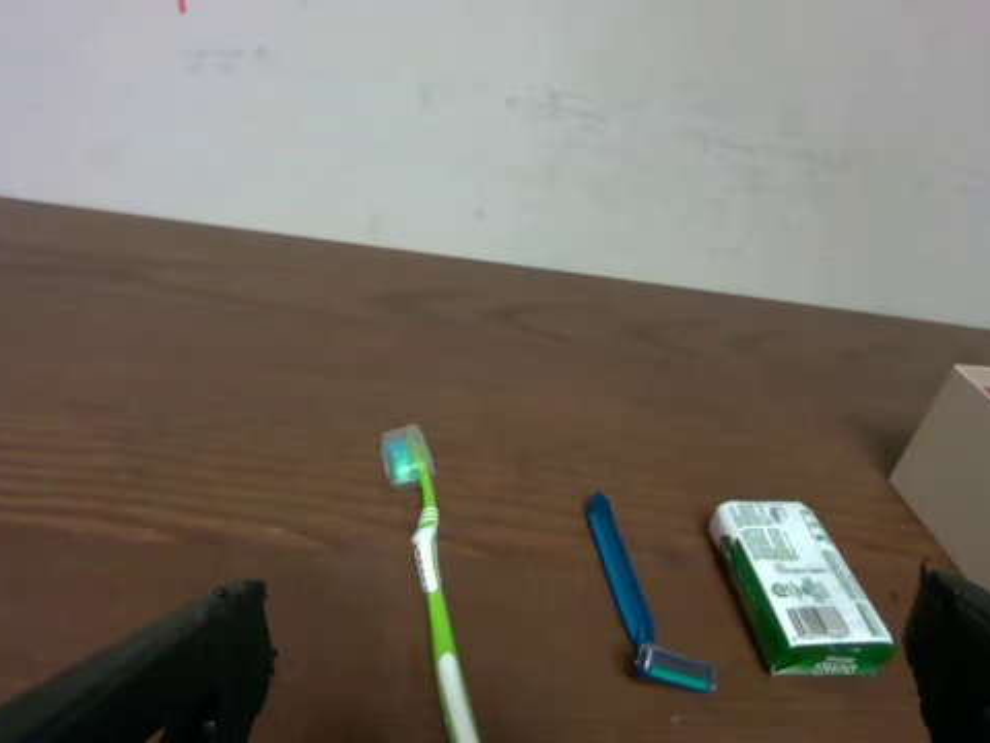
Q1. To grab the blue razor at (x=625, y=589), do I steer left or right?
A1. Right, as far as I can tell.

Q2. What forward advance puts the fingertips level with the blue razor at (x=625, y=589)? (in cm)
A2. 16.3 cm or so.

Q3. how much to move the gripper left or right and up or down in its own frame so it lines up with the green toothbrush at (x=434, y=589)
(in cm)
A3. Shift 6.0 cm to the left and 13.7 cm down.

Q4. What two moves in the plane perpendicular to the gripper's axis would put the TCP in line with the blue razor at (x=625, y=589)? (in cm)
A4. In the gripper's frame, pointing the fingers straight at the blue razor at (x=625, y=589) calls for a shift of 2.3 cm to the right and 15.3 cm down.

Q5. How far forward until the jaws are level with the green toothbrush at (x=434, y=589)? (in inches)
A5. Close to 5.7 in.

